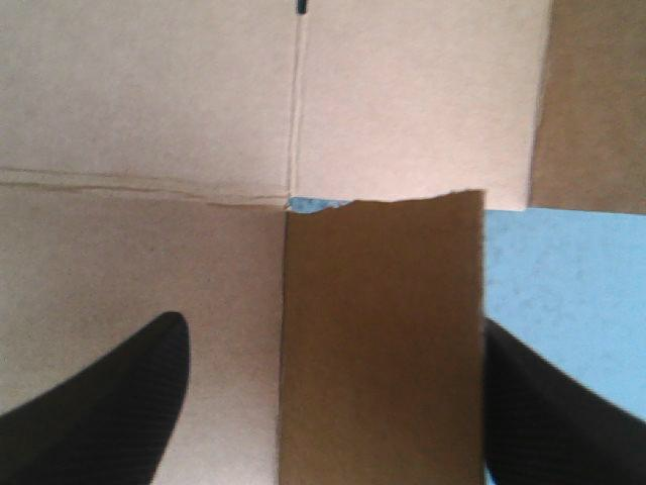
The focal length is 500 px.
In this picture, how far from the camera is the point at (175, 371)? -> 10.9 centimeters
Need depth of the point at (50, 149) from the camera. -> 14.6 centimeters
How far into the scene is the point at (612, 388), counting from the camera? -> 26.1 centimeters
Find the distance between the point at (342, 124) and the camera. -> 18.6 centimeters
